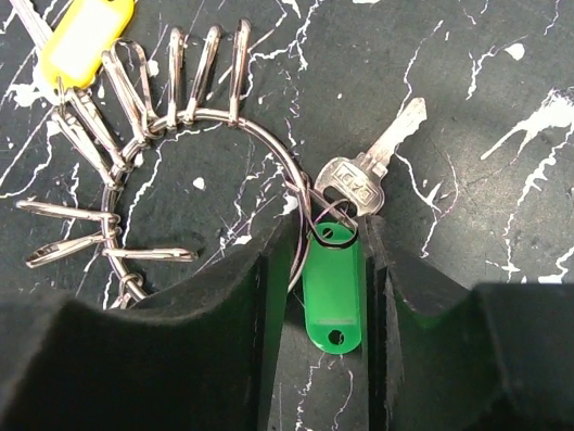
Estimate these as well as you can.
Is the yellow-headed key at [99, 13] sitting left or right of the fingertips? For the yellow-headed key at [99, 13], it's left.
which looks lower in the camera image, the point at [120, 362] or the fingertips The point at [120, 362] is lower in the camera image.
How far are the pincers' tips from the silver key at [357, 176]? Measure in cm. 2.0 centimeters in a straight line.
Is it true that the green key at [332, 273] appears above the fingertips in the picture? No.
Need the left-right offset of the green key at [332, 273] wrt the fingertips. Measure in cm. About 0.3 centimeters right.
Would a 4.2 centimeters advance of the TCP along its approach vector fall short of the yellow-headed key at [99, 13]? yes
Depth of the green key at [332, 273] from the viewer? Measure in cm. Around 15.6 centimeters.
